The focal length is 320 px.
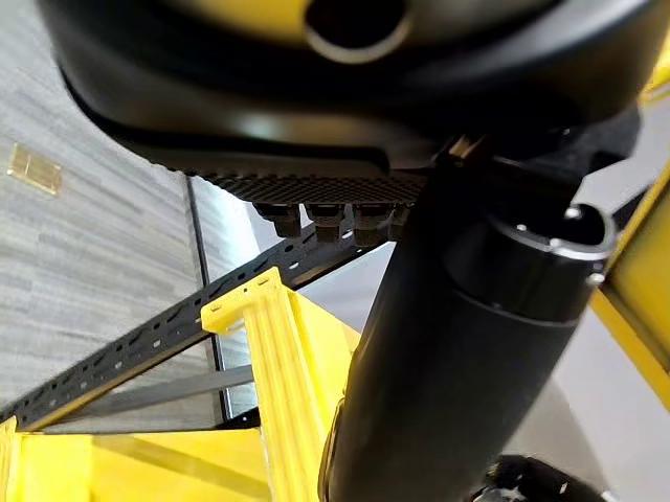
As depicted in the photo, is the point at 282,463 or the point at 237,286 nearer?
the point at 282,463

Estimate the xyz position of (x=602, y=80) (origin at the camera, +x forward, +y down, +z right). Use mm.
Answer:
(41, -24, 33)

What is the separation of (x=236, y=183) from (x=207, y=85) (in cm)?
3.5

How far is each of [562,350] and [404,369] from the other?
3.1 centimetres

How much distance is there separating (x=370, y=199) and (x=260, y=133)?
0.033m

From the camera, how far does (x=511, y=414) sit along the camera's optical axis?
67 mm

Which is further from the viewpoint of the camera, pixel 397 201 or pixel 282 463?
pixel 282 463

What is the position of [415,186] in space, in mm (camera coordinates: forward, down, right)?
(67, -16, 14)

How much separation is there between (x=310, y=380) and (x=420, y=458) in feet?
0.598

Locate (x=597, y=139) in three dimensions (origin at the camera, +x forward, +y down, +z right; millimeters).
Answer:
(49, -19, 38)

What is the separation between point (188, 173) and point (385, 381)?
6.3 centimetres

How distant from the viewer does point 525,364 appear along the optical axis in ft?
0.198

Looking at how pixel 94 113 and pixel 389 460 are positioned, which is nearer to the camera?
pixel 94 113

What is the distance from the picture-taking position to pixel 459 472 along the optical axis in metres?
0.076

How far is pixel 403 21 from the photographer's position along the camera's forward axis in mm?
37

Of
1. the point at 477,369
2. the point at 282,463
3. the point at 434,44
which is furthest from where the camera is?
the point at 282,463

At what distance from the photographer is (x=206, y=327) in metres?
0.310

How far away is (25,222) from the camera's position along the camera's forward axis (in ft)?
2.435

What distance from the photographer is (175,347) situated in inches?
12.91

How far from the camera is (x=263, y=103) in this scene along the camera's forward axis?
1.76 inches

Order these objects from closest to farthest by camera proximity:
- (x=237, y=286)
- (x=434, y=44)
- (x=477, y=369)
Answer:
(x=434, y=44) < (x=477, y=369) < (x=237, y=286)

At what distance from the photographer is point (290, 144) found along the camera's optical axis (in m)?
0.051

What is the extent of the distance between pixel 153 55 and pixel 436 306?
5.8 cm
